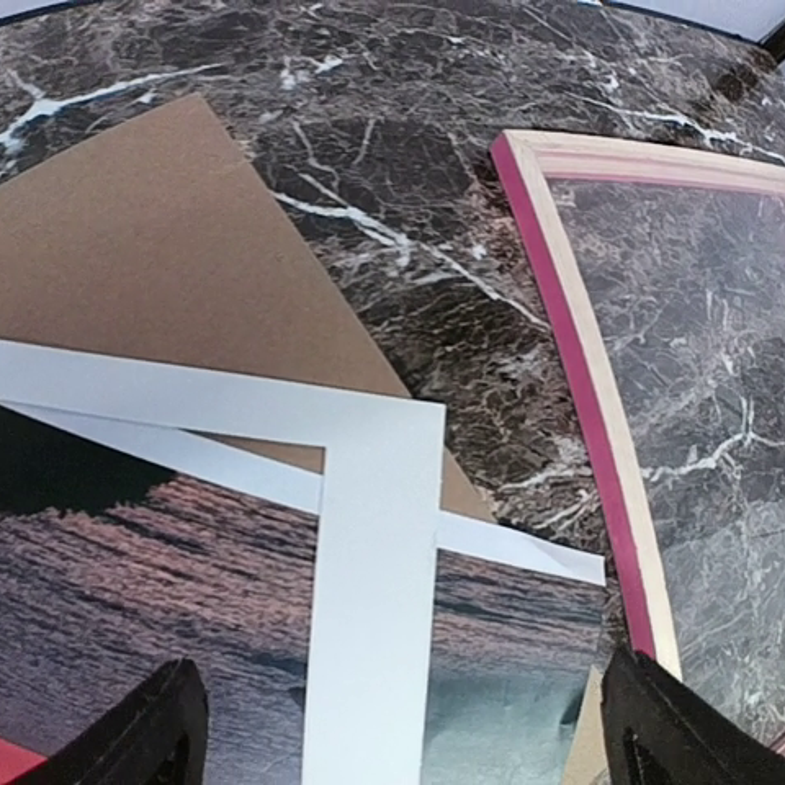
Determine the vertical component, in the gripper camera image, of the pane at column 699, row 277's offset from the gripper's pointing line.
Up: 2.5 centimetres.
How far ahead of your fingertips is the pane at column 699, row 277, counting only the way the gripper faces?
About 26.9 centimetres.
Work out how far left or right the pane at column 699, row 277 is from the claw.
Right: 19.7 centimetres.
